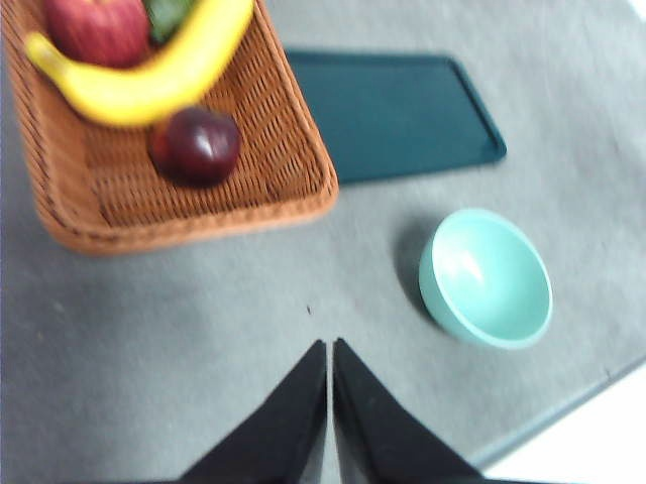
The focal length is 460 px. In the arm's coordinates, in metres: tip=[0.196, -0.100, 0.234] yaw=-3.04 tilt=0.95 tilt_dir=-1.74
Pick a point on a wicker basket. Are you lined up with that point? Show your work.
Wicker basket: pixel (292, 130)
Where the gripper would land if lowered vertically: (216, 452)
Offset right in the picture ≈ 0.021 m
Offset up in the picture ≈ 0.230 m
Picture right, in the arm's axes = (cos(yaw), sin(yaw)) = (cos(-3.04), sin(-3.04)) = (-0.995, -0.101)
Picture up, in the arm's axes = (-sin(yaw), cos(yaw)) = (0.101, -0.995)
Move = offset right × picture right + offset up × picture up = 0.021 × (-0.995, -0.101) + 0.230 × (0.101, -0.995) = (0.002, -0.231) m
New position = tip + move = (0.196, -0.100) + (0.002, -0.231) = (0.198, -0.331) m
Distance to move = √(0.002² + (-0.231)²) = 0.231 m
Lined up (within 0.02 m)? 0.231 ≥ 0.02, so no
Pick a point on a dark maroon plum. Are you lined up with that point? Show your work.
Dark maroon plum: pixel (196, 145)
Where the gripper would land if lowered vertically: (216, 452)
Offset right in the picture ≈ -0.047 m
Offset up in the picture ≈ 0.176 m
Picture right, in the arm's axes = (cos(yaw), sin(yaw)) = (cos(-3.04), sin(-3.04)) = (-0.995, -0.101)
Picture up, in the arm's axes = (-sin(yaw), cos(yaw)) = (0.101, -0.995)
Move = offset right × picture right + offset up × picture up = -0.047 × (-0.995, -0.101) + 0.176 × (0.101, -0.995) = (0.065, -0.170) m
New position = tip + move = (0.196, -0.100) + (0.065, -0.170) = (0.261, -0.270) m
Distance to move = √(0.065² + (-0.170)²) = 0.182 m
Lined up (within 0.02 m)? 0.182 ≥ 0.02, so no
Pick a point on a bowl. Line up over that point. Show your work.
Bowl: pixel (488, 276)
Where the gripper would land if lowered vertically: (216, 452)
Offset right in the picture ≈ 0.243 m
Offset up in the picture ≈ 0.167 m
Picture right, in the arm's axes = (cos(yaw), sin(yaw)) = (cos(-3.04), sin(-3.04)) = (-0.995, -0.101)
Picture up, in the arm's axes = (-sin(yaw), cos(yaw)) = (0.101, -0.995)
Move = offset right × picture right + offset up × picture up = 0.243 × (-0.995, -0.101) + 0.167 × (0.101, -0.995) = (-0.225, -0.191) m
New position = tip + move = (0.196, -0.100) + (-0.225, -0.191) = (-0.029, -0.291) m
Distance to move = √((-0.225)² + (-0.191)²) = 0.295 m
Lined up before the move (within 0.02 m)? 0.295 ≥ 0.02, so no
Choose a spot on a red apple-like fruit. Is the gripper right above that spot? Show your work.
Red apple-like fruit: pixel (96, 28)
Where the gripper would land if lowered vertically: (216, 452)
Offset right in the picture ≈ -0.126 m
Offset up in the picture ≈ 0.252 m
Picture right, in the arm's axes = (cos(yaw), sin(yaw)) = (cos(-3.04), sin(-3.04)) = (-0.995, -0.101)
Picture up, in the arm's axes = (-sin(yaw), cos(yaw)) = (0.101, -0.995)
Move = offset right × picture right + offset up × picture up = -0.126 × (-0.995, -0.101) + 0.252 × (0.101, -0.995) = (0.151, -0.238) m
New position = tip + move = (0.196, -0.100) + (0.151, -0.238) = (0.347, -0.338) m
Distance to move = √(0.151² + (-0.238)²) = 0.282 m
Lined up (within 0.02 m)? 0.282 ≥ 0.02, so no
